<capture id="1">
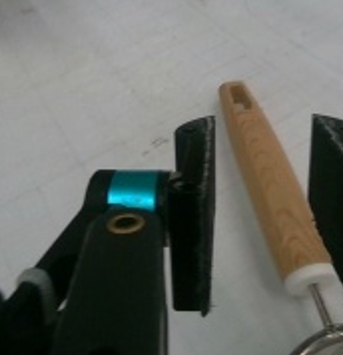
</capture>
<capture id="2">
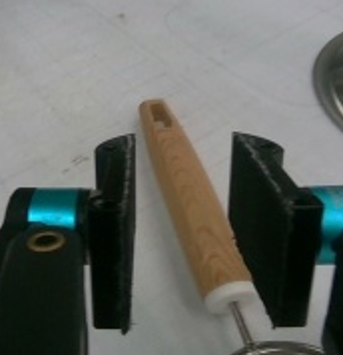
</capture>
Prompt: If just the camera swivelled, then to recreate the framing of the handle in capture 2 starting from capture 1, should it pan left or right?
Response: right

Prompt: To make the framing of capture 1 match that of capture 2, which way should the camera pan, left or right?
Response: right

